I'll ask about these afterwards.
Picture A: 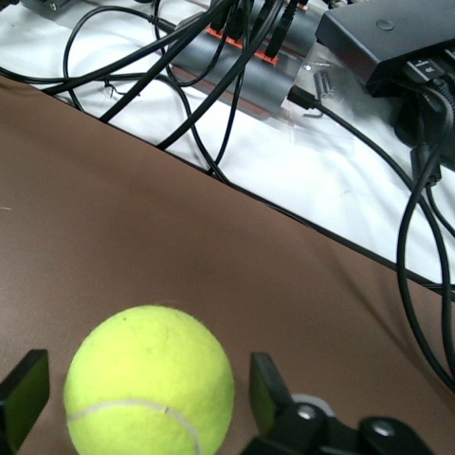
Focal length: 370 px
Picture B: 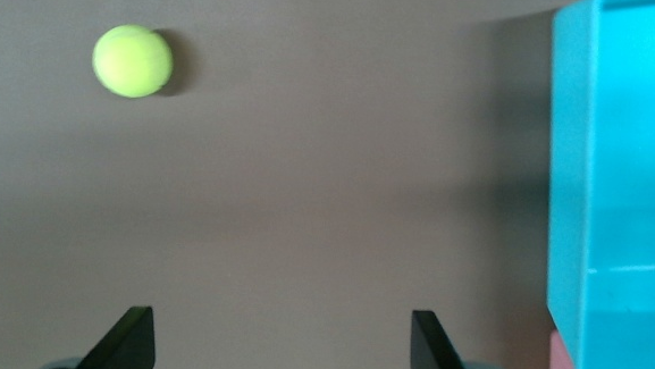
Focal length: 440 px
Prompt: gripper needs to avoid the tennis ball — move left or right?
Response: right

